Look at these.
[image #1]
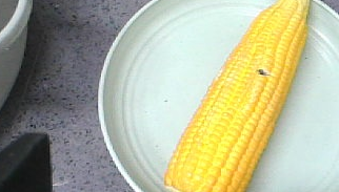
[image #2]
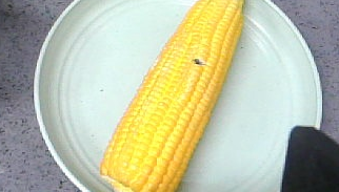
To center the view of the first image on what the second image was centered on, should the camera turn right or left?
right

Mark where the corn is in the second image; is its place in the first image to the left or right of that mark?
right

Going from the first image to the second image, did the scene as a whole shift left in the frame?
yes

